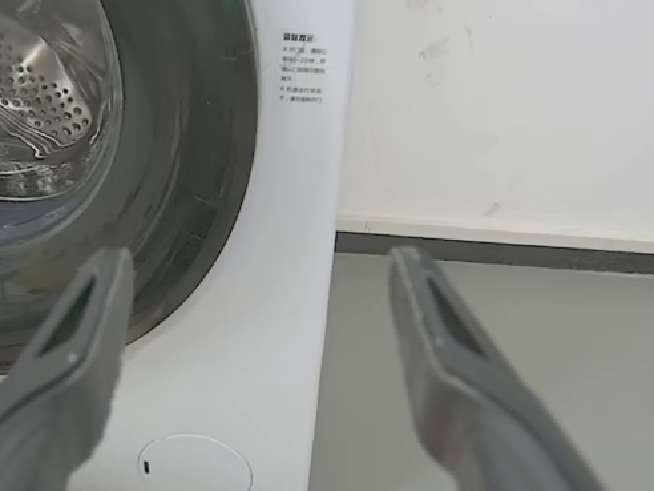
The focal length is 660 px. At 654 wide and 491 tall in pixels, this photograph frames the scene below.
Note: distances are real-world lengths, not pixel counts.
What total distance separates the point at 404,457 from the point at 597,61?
646 mm

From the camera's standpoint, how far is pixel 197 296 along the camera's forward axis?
1.741 ft

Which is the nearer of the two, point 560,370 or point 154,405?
point 154,405

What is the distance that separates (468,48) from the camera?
3.321 ft

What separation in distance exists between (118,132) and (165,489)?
387 mm

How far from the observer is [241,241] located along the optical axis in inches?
19.86

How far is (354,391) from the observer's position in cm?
89.8

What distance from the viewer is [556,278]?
1179 millimetres

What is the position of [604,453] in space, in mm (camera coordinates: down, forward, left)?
(252, 846, -332)

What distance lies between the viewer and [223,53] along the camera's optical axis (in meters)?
0.389

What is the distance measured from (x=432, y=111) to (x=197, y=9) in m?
0.729

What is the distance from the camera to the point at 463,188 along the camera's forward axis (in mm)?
1130

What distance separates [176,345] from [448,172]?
67.8 cm

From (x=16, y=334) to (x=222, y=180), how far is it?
0.224 meters

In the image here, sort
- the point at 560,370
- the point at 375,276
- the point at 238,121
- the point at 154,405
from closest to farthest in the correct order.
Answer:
the point at 238,121, the point at 154,405, the point at 560,370, the point at 375,276

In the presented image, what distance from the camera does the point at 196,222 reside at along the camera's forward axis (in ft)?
1.475

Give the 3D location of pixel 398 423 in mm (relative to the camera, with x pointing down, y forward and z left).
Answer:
(225, 853, -86)

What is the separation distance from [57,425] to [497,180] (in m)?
1.096

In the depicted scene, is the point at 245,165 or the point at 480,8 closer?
the point at 245,165

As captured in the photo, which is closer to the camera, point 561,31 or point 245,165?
point 245,165

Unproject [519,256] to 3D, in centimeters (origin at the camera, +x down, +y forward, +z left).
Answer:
(1.8, 118.9, -32.6)

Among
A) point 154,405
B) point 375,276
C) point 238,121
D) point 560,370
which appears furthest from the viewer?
point 375,276

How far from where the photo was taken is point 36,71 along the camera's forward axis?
49.5 centimetres
